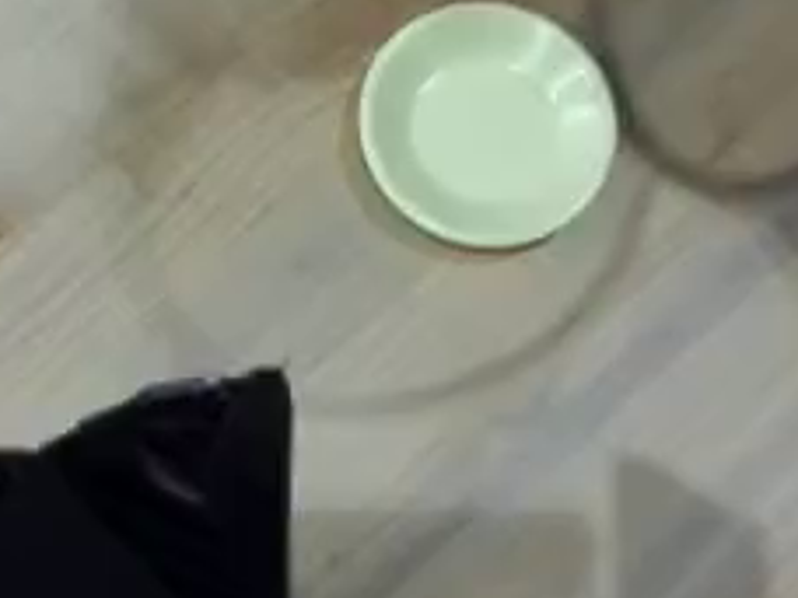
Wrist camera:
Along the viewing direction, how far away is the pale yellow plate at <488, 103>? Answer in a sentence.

The estimated depth of the pale yellow plate at <488, 103> from the camera is 400mm.

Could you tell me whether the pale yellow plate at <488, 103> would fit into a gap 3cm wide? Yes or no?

no

